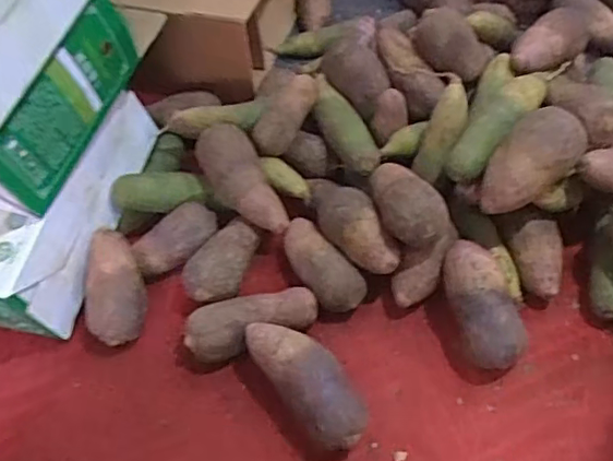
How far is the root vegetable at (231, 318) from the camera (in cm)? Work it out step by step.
Endpoints: (183, 343), (316, 299)
Real size ≈ 17.6 cm
Size in pixels = √((316 − 183)² + (343 − 299)²) = 140 px
Focal length ≈ 620 px
Distance = focal length × real size ÷ size in pixels = 620 × 17.6 ÷ 140 = 77.9 cm
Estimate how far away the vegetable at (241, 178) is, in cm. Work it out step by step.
Endpoints: (218, 123), (273, 233)
Real size ≈ 17.0 cm
Size in pixels = √((273 − 218)² + (233 − 123)²) = 123 px
Distance = focal length × real size ÷ size in pixels = 620 × 17.0 ÷ 123 = 85.7 cm
